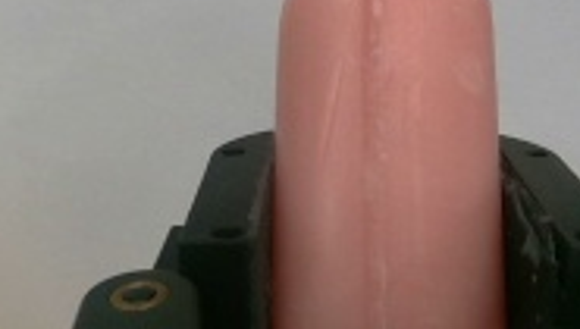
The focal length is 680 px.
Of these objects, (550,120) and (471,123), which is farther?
(550,120)

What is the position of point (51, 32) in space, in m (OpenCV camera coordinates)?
(-0.078, -0.043, 0.232)

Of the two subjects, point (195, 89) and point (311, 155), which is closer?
point (311, 155)

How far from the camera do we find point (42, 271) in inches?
7.93

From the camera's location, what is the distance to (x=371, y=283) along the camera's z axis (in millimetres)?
85

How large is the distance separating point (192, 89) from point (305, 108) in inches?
5.38

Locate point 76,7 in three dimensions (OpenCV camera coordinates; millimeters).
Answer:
(-71, -52, 236)

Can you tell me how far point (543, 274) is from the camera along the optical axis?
0.08 m

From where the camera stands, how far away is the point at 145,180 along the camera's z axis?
0.699 ft

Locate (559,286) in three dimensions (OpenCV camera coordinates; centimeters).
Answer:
(3.1, 1.4, 7.6)

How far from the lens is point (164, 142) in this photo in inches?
8.59

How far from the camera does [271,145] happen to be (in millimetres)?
109

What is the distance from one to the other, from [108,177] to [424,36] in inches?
5.61

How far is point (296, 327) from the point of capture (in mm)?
87

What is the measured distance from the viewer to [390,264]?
8.5cm

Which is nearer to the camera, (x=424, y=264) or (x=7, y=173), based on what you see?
(x=424, y=264)

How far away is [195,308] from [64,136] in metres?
0.16

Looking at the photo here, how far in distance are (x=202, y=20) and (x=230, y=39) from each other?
0.01m

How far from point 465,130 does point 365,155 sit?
0.01 metres

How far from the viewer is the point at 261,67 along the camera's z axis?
22.9 cm

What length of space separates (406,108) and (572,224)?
2.6 centimetres
